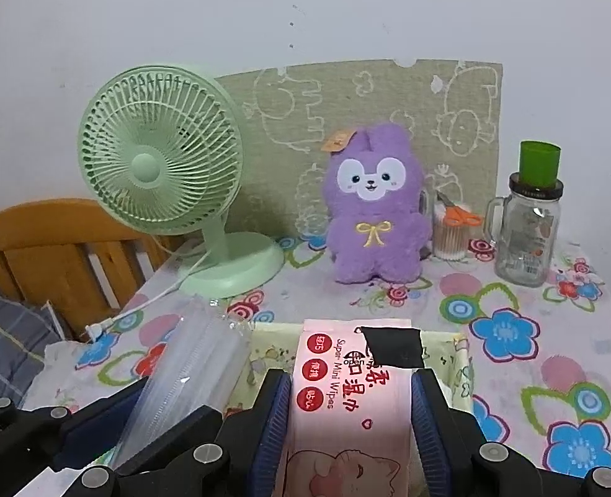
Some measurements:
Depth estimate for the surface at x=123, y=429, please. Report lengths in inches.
4.8 inches
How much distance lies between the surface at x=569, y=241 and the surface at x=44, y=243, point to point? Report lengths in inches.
44.3 inches
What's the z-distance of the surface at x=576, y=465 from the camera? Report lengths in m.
0.220 metres
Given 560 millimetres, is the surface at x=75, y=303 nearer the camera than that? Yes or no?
no
